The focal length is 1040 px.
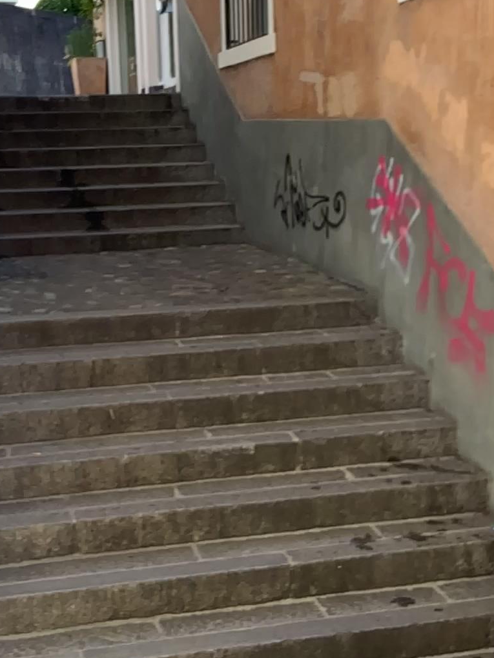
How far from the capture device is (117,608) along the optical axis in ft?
13.4

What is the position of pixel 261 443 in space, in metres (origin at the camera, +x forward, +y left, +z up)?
(4.93, -0.07, -0.54)

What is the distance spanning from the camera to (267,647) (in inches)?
159

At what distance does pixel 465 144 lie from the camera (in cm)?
486

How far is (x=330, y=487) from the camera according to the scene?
4.74 meters

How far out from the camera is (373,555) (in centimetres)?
448

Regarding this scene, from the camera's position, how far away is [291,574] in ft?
14.3

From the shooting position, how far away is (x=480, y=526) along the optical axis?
4.66m

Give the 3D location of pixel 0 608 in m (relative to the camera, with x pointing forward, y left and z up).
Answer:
(4.03, 0.97, -1.10)

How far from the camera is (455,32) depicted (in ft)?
16.1

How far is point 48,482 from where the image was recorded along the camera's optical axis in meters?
4.55
